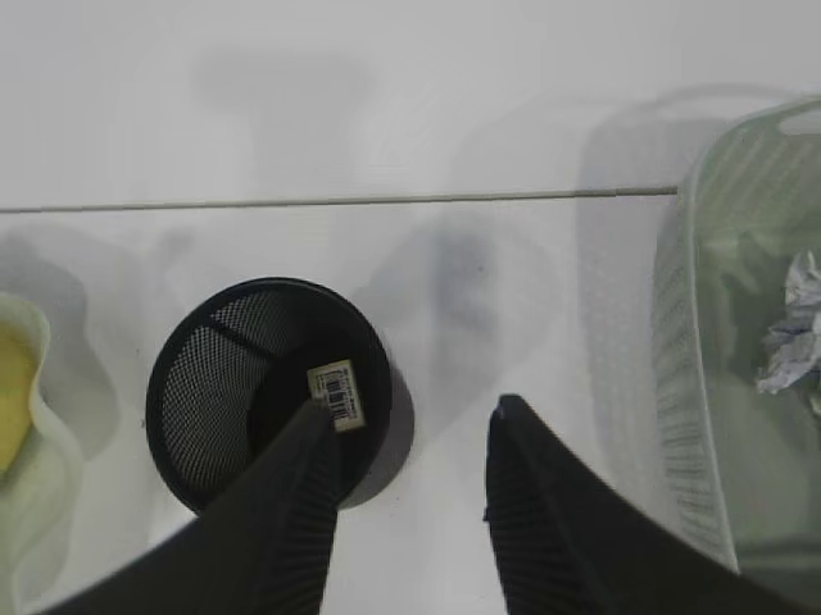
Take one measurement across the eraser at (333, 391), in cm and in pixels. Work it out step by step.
Physical size ≈ 3.3 cm
Opposite edges: (327, 363), (344, 432)
Apparent size = sqrt((344 - 327)^2 + (432 - 363)^2) = 71 px
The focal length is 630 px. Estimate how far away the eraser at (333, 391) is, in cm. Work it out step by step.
Distance = focal length * physical size / apparent size = 630 * 3.3 / 71 = 29.3 cm
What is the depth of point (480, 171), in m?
0.34
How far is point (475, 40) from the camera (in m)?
0.36
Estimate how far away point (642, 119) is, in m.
0.34
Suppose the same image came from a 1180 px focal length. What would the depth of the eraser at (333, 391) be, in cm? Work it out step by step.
Distance = focal length * physical size / apparent size = 1180 * 3.3 / 71 = 54.8 cm
